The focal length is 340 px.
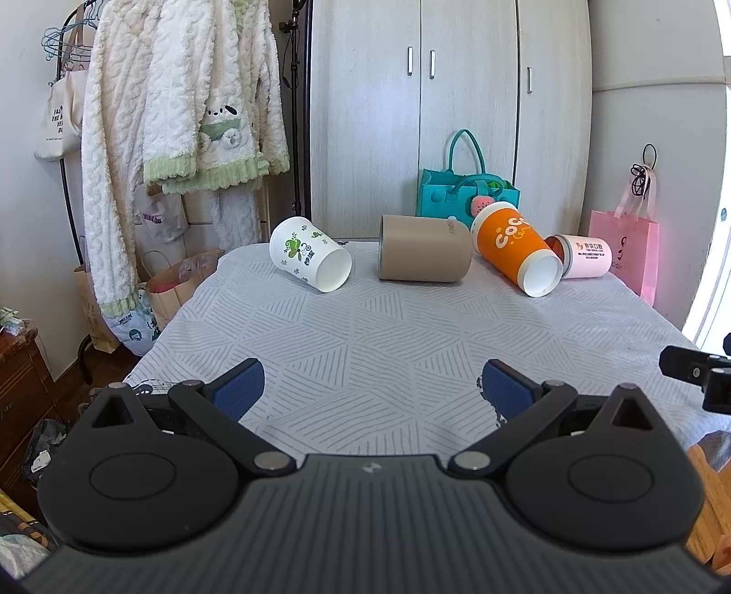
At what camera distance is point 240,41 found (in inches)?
26.01

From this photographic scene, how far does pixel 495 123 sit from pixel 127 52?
1140mm

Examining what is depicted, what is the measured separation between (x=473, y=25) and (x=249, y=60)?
71.9 cm

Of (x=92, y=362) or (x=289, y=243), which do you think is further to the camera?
(x=92, y=362)

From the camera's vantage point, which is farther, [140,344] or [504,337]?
[140,344]

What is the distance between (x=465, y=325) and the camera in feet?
1.05

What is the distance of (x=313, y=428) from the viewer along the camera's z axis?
0.20 metres

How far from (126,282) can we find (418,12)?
117.8 cm

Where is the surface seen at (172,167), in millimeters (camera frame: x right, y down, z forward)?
(-387, -225, 560)

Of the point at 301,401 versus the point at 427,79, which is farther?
the point at 427,79

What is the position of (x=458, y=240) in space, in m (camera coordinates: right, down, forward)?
(0.099, -0.047, 0.371)

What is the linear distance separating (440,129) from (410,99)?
13.9 cm

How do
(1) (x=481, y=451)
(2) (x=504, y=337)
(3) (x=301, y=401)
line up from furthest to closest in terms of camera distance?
(2) (x=504, y=337) > (3) (x=301, y=401) > (1) (x=481, y=451)

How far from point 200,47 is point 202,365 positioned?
2.153ft

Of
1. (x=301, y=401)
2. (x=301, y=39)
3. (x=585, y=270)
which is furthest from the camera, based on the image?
(x=301, y=39)

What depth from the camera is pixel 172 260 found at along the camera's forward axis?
4.075 feet

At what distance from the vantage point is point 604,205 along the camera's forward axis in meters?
1.03

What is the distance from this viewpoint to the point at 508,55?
89.9 centimetres

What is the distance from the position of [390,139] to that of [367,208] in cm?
23.8

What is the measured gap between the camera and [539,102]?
3.186 feet

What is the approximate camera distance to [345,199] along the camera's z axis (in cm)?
107.6

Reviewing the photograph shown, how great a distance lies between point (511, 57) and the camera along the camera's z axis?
0.90 meters

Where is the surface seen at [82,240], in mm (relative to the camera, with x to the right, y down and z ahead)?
(-1124, -166, 973)
